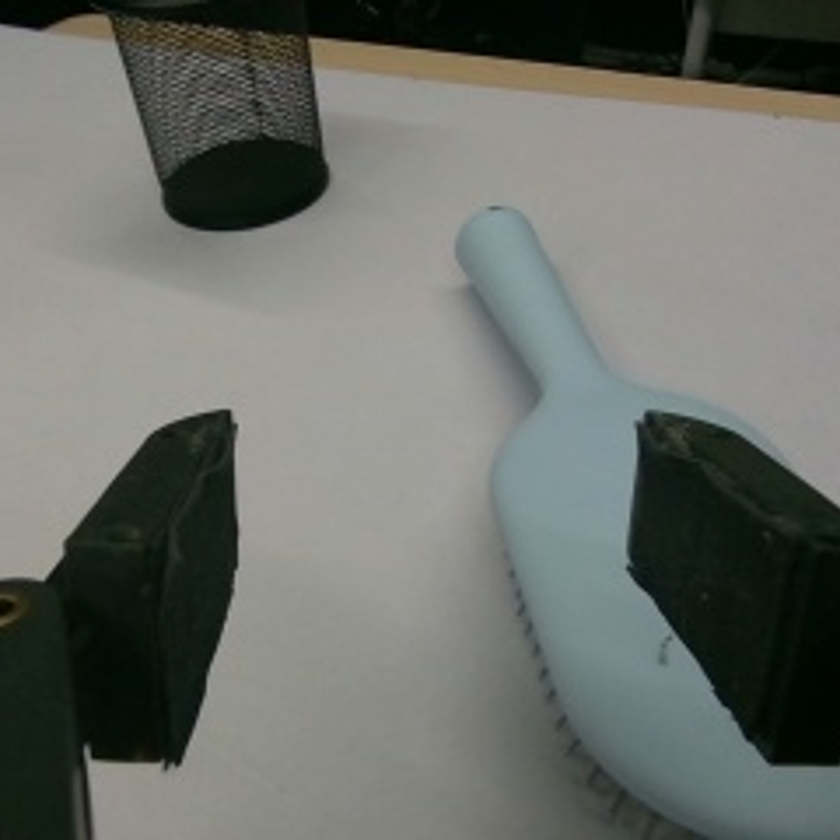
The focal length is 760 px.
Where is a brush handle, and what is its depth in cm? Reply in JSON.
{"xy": [502, 257], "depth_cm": 26.3}
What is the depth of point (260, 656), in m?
0.195
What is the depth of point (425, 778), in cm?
17.1
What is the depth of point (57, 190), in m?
0.396
